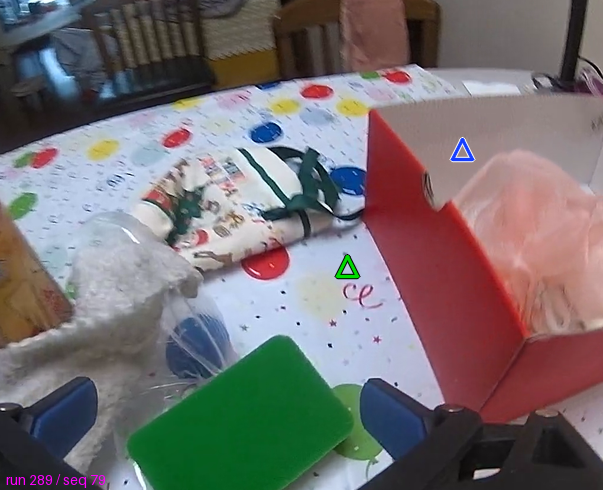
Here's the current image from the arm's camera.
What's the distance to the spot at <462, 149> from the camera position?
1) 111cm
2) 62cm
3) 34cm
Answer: 3
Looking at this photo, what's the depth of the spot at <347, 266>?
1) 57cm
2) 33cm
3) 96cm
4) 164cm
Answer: 2
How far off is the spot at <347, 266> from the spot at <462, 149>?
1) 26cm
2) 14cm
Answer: 2
